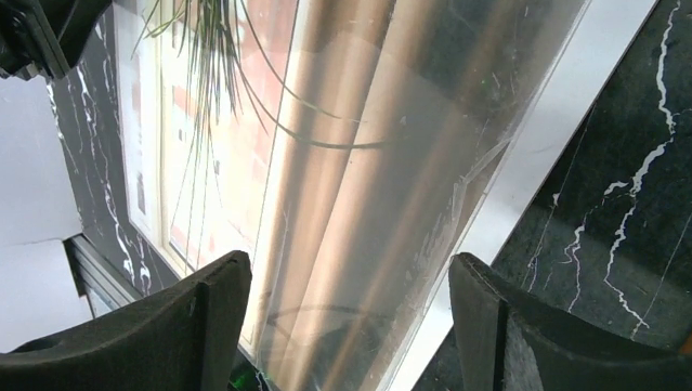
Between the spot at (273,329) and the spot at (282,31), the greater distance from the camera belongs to the spot at (273,329).
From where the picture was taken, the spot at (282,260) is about 29.1 centimeters away.
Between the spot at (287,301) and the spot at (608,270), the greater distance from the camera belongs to the spot at (287,301).
